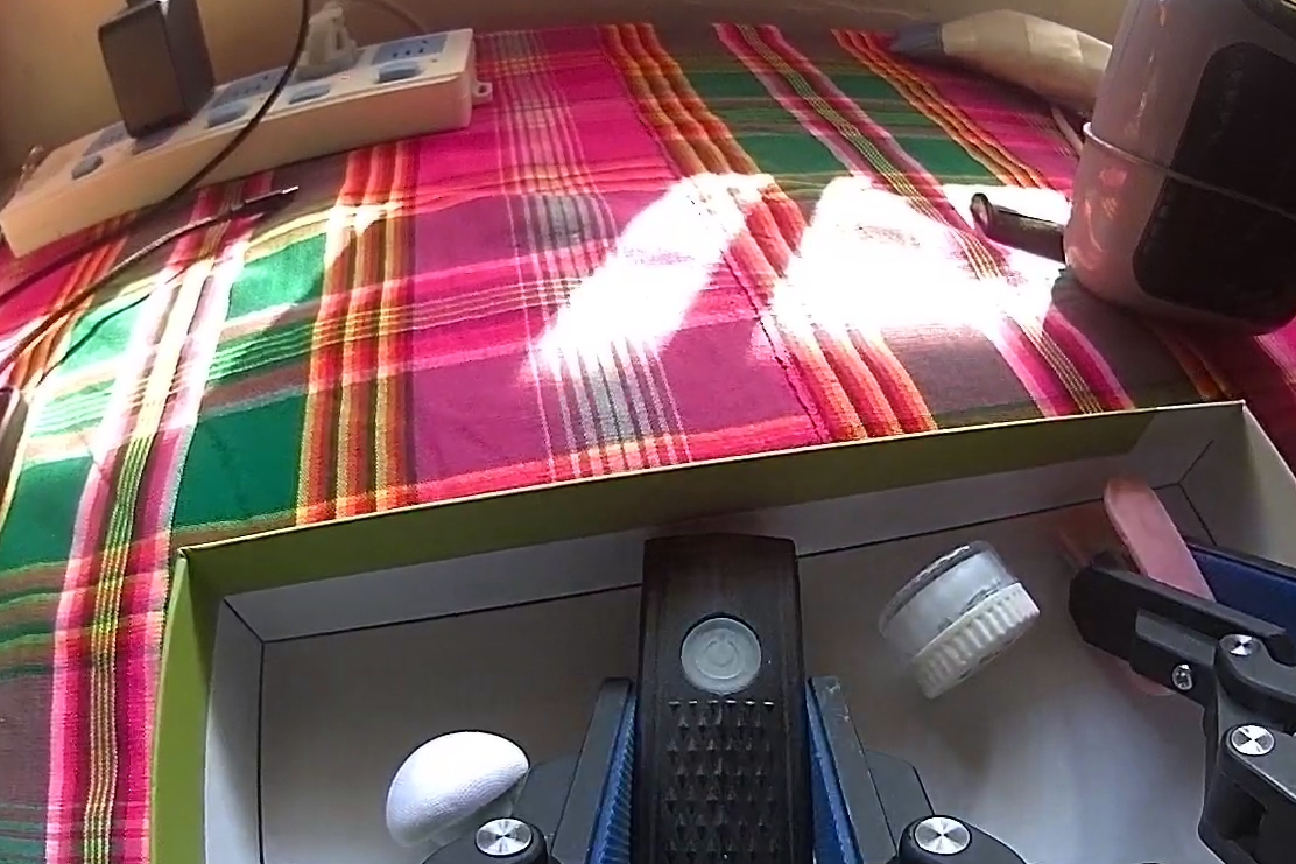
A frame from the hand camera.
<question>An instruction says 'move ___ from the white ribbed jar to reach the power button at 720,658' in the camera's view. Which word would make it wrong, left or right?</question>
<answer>right</answer>
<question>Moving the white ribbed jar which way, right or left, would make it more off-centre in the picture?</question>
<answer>right</answer>
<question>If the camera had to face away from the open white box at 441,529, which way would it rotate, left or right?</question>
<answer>right</answer>
